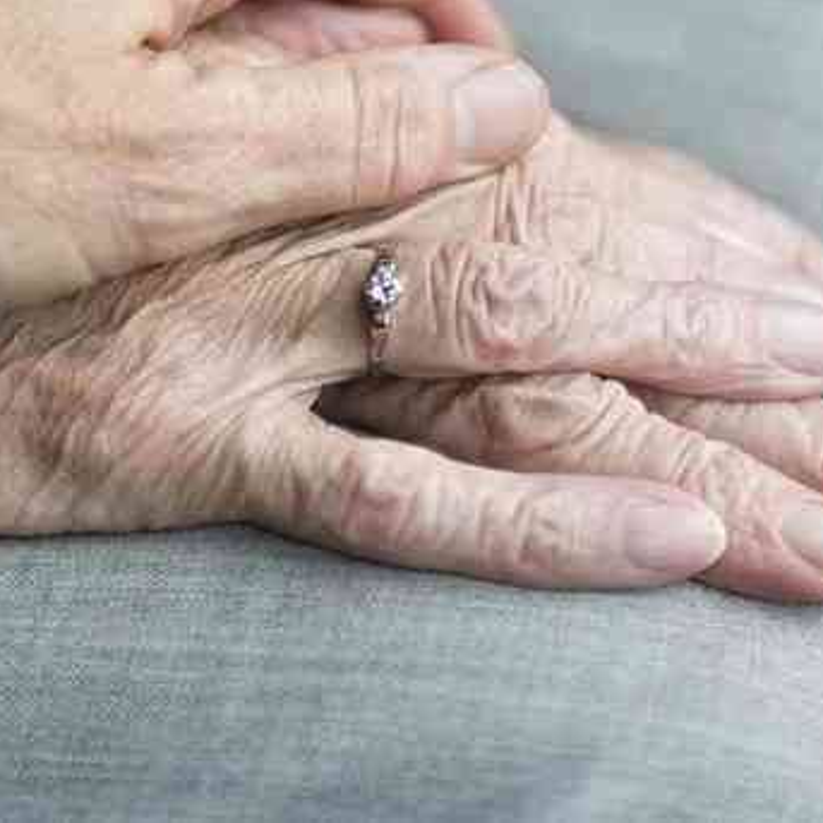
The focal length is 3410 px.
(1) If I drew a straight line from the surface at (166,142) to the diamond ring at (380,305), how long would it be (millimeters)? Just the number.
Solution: 38
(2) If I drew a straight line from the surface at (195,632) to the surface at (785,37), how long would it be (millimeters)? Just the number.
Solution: 198
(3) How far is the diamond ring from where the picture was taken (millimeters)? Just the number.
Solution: 481
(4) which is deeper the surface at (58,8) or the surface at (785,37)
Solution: surface at (785,37)
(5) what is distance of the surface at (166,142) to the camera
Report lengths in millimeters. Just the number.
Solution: 474
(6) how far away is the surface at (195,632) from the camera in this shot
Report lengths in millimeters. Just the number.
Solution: 455
